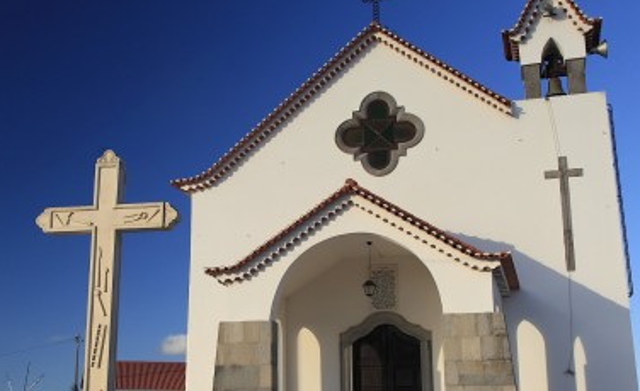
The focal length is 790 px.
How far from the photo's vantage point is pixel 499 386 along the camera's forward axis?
13.8 m

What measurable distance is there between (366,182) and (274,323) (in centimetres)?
468

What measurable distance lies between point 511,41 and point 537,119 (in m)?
2.30

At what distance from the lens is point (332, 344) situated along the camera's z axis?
17.8 meters

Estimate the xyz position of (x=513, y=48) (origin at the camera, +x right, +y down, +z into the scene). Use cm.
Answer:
(453, -347, 1950)

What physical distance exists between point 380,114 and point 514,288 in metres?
5.05

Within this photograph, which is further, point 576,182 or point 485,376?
point 576,182

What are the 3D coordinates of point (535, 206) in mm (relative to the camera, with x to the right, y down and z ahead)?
(4614, 260, 17661)

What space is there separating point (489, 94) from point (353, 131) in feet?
10.3

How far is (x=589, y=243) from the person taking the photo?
17.2 meters

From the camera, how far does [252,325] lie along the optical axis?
49.5 feet

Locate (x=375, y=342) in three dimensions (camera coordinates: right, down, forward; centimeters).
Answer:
(121, 328, 1759)

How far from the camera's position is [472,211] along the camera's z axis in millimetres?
17879

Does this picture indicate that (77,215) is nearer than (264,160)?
Yes

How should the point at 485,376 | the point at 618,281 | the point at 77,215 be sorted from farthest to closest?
the point at 618,281, the point at 485,376, the point at 77,215

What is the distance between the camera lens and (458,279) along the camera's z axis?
48.3 feet

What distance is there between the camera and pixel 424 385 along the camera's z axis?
1713 cm

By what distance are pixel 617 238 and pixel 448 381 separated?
5.47m

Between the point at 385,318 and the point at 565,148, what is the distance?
5.37 meters

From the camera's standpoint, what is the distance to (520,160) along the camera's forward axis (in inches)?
707

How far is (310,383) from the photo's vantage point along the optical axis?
17.6 m

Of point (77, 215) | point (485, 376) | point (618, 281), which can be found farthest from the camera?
point (618, 281)

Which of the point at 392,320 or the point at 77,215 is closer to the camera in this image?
the point at 77,215
